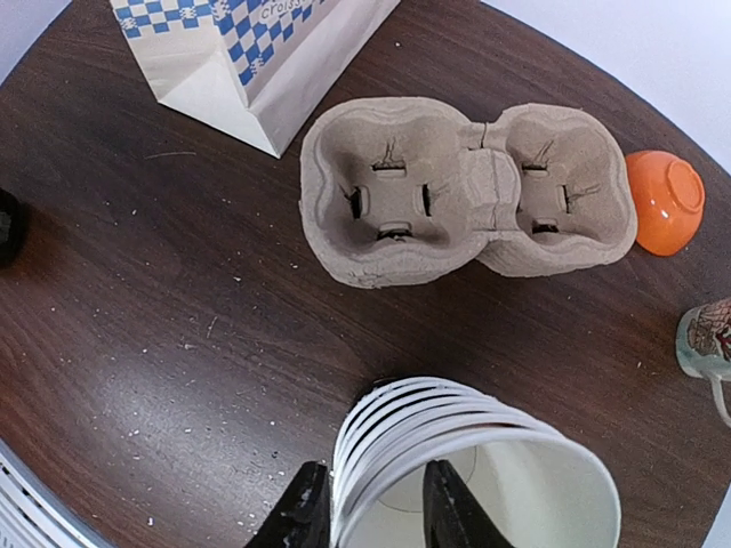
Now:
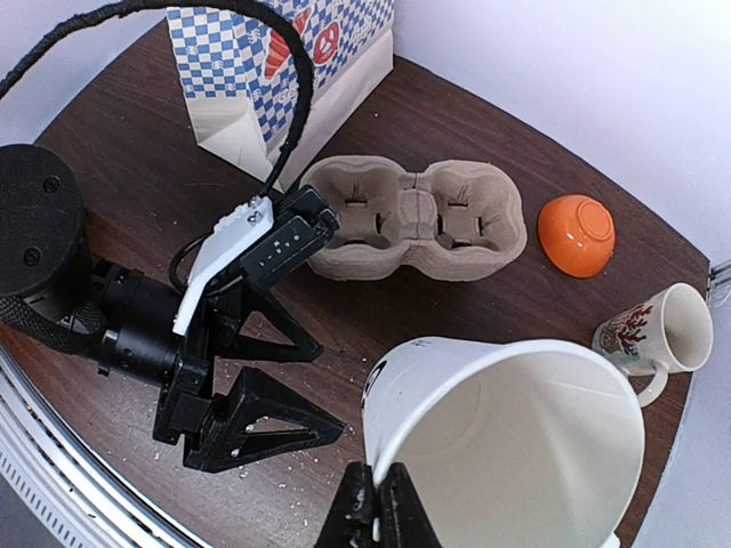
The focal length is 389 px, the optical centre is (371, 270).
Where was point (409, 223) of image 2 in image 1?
[483, 204]
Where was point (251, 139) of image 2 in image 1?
[226, 86]
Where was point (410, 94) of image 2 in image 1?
[439, 18]
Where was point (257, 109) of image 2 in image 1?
[225, 33]
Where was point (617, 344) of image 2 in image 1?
[714, 346]
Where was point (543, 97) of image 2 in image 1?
[607, 26]
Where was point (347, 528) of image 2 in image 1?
on the gripper
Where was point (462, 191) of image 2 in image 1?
[543, 149]
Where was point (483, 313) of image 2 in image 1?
[558, 311]
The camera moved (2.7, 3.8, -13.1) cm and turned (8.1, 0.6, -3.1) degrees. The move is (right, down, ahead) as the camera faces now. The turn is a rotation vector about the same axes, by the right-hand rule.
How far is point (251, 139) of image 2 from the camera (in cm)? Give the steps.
Match in image 1: (226, 86)
Lens distortion: too large to triangulate
Depth: about 43.0 cm
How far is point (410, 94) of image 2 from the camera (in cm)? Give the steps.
Match in image 1: (439, 18)
Lens distortion: too large to triangulate
Depth: about 53.4 cm
